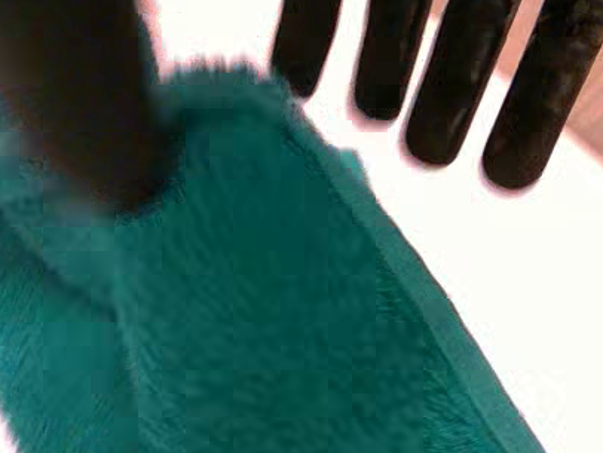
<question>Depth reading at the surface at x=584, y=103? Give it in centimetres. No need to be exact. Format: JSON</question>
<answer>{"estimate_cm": 60}</answer>
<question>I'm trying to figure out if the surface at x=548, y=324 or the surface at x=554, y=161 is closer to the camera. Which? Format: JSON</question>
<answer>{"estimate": "surface at x=548, y=324"}</answer>
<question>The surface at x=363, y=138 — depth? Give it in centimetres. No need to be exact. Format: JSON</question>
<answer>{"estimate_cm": 41}</answer>
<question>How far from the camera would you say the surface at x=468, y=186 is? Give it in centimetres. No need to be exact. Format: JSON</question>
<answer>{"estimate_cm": 43}</answer>
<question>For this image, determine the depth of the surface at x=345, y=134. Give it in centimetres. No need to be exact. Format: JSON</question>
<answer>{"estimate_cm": 40}</answer>
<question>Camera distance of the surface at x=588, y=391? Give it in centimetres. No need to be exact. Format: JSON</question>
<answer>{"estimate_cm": 32}</answer>
